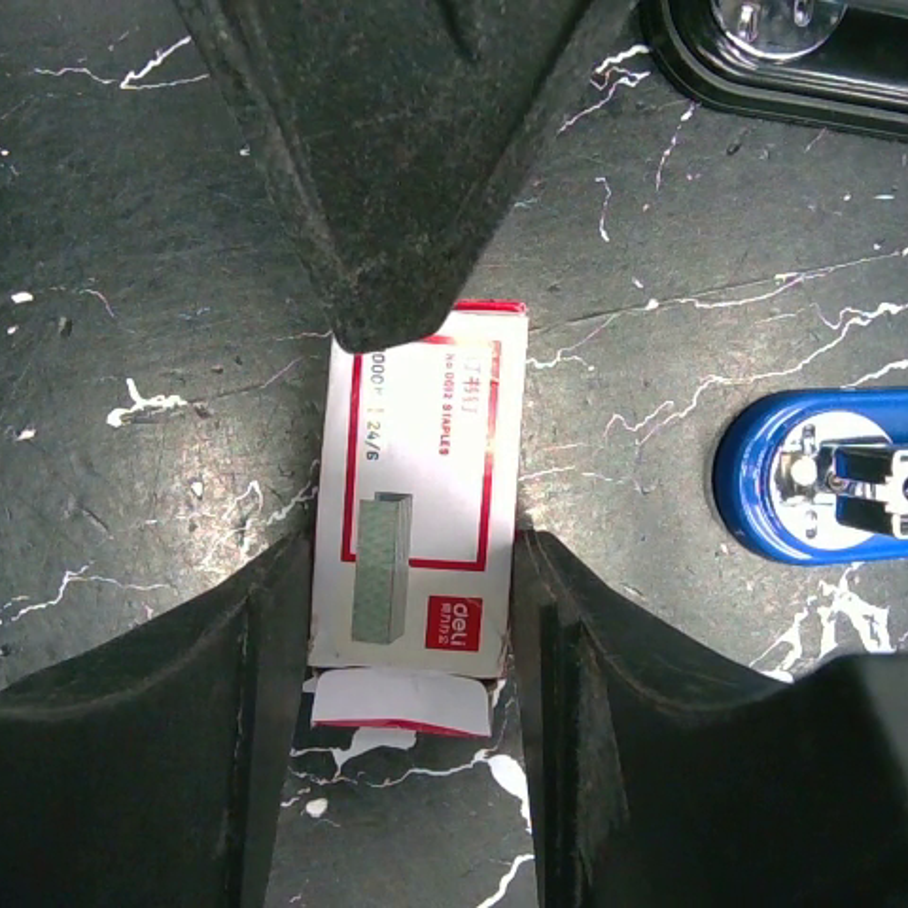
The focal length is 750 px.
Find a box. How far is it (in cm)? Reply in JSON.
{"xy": [422, 424], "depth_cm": 13.6}
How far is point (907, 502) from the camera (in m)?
0.130
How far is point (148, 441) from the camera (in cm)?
15.0
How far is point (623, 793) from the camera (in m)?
0.070
